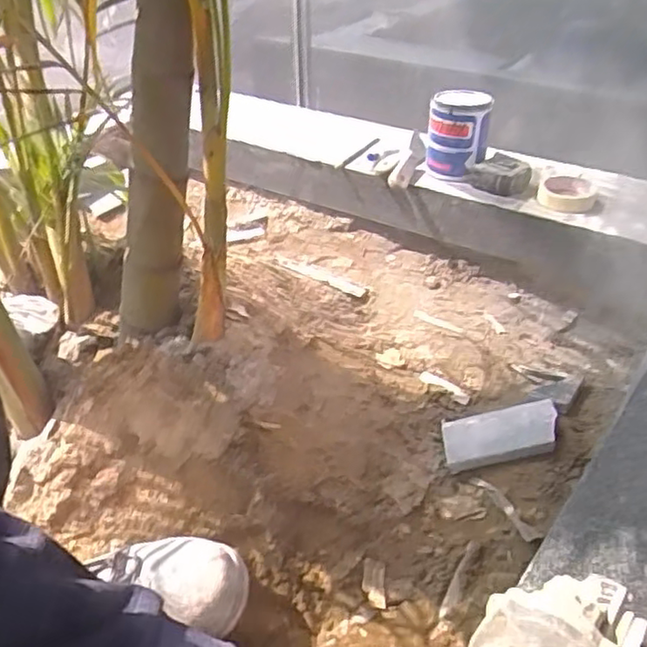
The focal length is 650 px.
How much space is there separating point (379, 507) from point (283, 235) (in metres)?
0.662

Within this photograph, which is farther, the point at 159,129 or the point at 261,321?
the point at 261,321

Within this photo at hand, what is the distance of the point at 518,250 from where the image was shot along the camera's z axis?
1.089 metres

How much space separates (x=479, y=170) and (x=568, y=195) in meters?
0.152

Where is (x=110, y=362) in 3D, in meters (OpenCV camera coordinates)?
(-0.238, 0.043, 0.725)

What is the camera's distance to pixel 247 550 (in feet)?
2.202

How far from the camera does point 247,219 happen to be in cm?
135.9

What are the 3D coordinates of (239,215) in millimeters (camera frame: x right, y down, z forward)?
(-177, -226, 1367)

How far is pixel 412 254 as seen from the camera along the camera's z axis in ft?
3.955

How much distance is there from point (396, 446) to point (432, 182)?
0.515 m

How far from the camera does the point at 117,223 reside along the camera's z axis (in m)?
1.377

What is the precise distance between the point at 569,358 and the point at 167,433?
2.091ft

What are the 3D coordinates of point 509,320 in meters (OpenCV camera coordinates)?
(0.309, -0.005, 1.081)

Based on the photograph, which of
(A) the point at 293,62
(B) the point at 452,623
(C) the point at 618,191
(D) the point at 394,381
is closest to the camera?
(B) the point at 452,623

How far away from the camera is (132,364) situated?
2.376 ft

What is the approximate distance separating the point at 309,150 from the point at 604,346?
819 mm

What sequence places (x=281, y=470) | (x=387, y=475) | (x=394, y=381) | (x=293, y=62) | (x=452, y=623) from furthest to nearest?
1. (x=293, y=62)
2. (x=394, y=381)
3. (x=387, y=475)
4. (x=281, y=470)
5. (x=452, y=623)

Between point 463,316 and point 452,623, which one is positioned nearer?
point 452,623

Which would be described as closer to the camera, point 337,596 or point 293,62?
point 337,596

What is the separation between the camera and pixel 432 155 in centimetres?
115.4

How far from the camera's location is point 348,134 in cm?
144.4

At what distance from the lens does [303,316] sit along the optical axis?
1.029m

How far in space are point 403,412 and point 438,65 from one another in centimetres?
126.5
